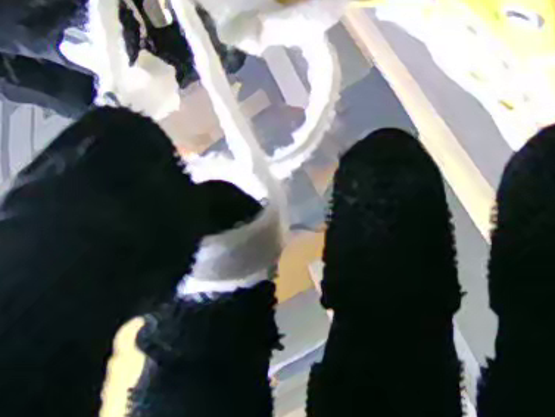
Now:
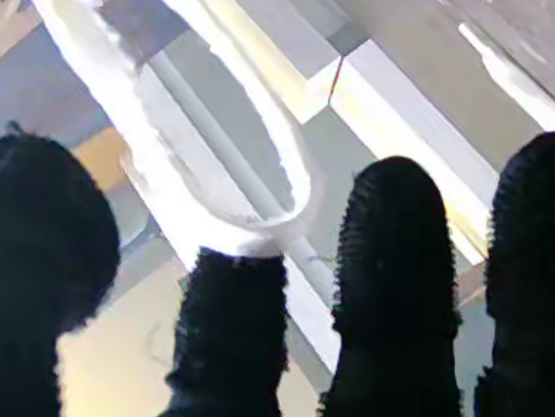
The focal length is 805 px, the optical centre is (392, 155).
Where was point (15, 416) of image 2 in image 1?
on the gripper
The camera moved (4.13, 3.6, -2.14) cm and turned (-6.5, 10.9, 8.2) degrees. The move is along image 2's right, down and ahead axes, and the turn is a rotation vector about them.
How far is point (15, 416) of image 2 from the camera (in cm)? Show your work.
In image 1: it moves with the camera, so can't triangulate
Estimated depth ≈ 6.9 cm
